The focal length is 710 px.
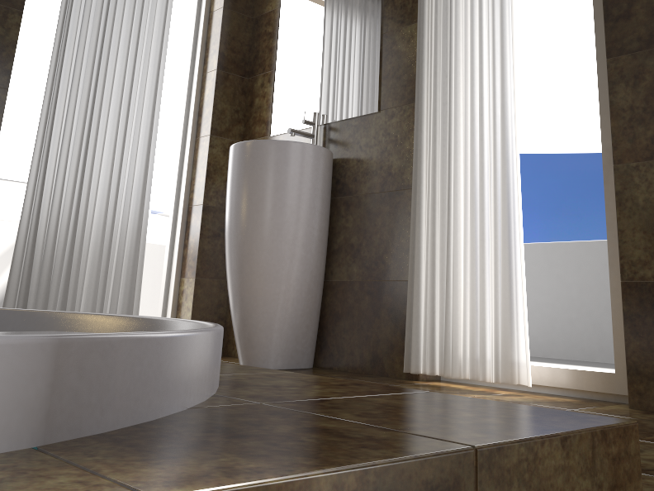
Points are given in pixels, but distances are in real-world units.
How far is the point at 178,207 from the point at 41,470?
3.28 meters

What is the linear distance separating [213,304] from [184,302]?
139mm

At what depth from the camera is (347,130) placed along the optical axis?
319 cm

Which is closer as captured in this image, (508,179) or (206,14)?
(508,179)

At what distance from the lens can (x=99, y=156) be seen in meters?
3.24

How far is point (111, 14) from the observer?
3.25m

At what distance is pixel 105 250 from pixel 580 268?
130 inches

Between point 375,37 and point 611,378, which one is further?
point 375,37

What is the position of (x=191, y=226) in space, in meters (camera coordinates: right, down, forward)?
(-0.68, -0.10, 3.69)

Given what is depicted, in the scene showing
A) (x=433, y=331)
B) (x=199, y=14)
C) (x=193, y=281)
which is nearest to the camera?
(x=433, y=331)

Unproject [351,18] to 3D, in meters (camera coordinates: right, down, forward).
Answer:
(0.11, -1.05, 3.22)

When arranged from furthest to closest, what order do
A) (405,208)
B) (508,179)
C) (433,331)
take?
(405,208)
(433,331)
(508,179)

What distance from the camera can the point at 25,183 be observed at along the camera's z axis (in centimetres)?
551

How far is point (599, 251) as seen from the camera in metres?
4.99

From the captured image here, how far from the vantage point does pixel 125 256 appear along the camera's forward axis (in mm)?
3349

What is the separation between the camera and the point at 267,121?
3.65 meters

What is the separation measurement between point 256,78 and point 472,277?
181cm

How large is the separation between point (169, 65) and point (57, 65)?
91 cm

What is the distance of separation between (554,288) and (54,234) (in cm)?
352

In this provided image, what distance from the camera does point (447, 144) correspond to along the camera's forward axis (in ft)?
8.87

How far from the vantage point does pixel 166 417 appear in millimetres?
826

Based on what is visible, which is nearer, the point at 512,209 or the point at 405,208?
the point at 512,209

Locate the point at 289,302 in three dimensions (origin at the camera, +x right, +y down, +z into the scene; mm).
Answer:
(-148, 215, 2969)
